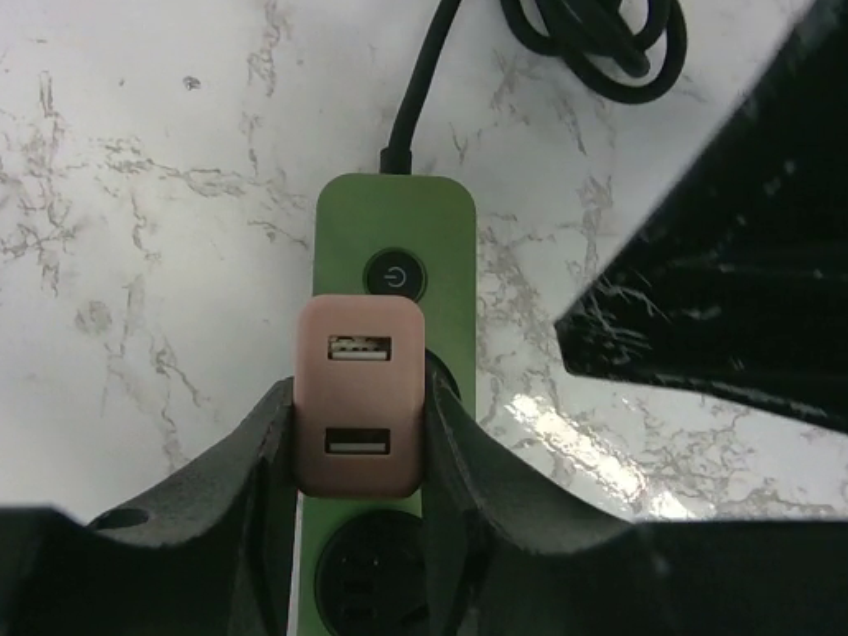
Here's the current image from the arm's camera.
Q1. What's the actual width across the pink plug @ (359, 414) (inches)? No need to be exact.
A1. 1 in

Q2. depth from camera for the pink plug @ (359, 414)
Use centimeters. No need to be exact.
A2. 12 cm

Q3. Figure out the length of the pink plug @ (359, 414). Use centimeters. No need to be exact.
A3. 4 cm

